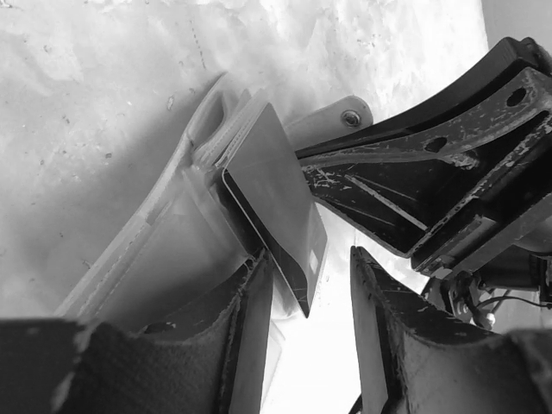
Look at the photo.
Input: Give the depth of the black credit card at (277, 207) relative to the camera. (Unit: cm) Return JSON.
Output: {"estimate_cm": 15}
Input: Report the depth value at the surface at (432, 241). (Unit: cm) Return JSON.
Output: {"estimate_cm": 17}
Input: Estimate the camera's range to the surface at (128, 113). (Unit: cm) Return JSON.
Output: {"estimate_cm": 15}
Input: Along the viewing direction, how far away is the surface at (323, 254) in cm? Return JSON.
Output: {"estimate_cm": 19}
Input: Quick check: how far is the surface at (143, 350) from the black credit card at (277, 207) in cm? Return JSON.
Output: {"estimate_cm": 11}
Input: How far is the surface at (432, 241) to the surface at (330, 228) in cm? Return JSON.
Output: {"estimate_cm": 8}
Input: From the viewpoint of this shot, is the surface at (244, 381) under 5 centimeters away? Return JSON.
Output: {"estimate": false}
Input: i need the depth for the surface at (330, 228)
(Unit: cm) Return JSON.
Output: {"estimate_cm": 24}
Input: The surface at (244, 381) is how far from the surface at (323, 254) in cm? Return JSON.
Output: {"estimate_cm": 11}
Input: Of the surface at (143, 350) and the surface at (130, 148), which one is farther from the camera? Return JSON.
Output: {"estimate": "surface at (130, 148)"}
